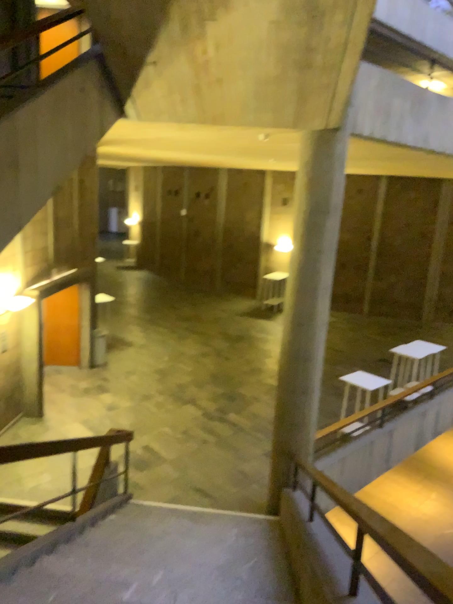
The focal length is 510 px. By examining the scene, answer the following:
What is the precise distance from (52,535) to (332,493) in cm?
241

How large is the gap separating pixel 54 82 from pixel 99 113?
33.2 inches

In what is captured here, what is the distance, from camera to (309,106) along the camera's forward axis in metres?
4.91

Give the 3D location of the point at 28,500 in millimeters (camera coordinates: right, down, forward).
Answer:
(-1477, 1534, 3789)

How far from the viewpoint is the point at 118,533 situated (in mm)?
4352

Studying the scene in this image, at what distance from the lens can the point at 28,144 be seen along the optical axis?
3.57 meters

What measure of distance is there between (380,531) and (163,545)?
295cm

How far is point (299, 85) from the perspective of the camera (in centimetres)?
468

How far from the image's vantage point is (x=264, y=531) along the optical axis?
193 inches

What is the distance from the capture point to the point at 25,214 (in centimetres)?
362

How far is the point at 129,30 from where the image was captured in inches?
166

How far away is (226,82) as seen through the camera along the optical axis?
15.8ft

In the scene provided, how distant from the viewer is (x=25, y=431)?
4195mm

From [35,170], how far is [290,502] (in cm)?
343

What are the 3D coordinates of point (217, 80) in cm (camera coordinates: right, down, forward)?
(-8, -204, 480)

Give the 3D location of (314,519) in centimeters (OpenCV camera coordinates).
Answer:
(62, 158, 357)
